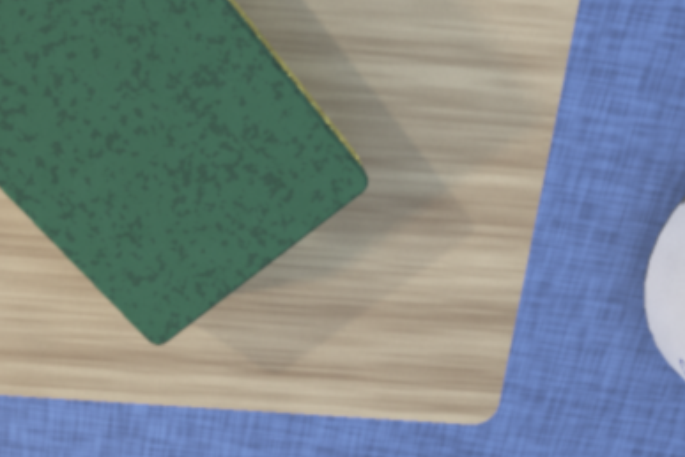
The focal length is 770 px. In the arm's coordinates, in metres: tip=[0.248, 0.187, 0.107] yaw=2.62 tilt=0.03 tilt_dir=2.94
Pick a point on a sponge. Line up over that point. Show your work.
Sponge: at (108, 92)
Where the gripper would land: (279, 251)
Gap right in the picture ≈ -0.042 m
Gap up in the picture ≈ 0.051 m
Picture right, in the arm's axes = (cos(yaw), sin(yaw)) = (cos(2.62), sin(2.62)) = (-0.867, 0.498)
Picture up, in the arm's axes = (-sin(yaw), cos(yaw)) = (-0.498, -0.867)
Move = gap right × picture right + gap up × picture up = -0.042 × (-0.867, 0.498) + 0.051 × (-0.498, -0.867) = (0.011, -0.065) m
Goal = tip + move = (0.248, 0.187) + (0.011, -0.065) = (0.259, 0.122) m
Distance to move = √(0.011² + (-0.065)²) = 0.066 m
Already lined up (within 0.02 m)? 0.066 ≥ 0.02, so no
